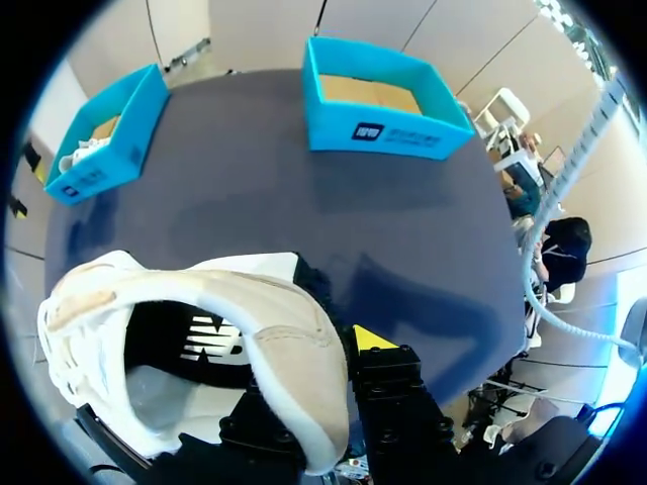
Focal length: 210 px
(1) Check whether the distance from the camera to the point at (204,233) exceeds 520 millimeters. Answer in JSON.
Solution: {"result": false}
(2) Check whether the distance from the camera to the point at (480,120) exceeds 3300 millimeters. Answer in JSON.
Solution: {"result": false}
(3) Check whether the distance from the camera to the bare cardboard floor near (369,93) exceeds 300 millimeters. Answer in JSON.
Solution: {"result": true}
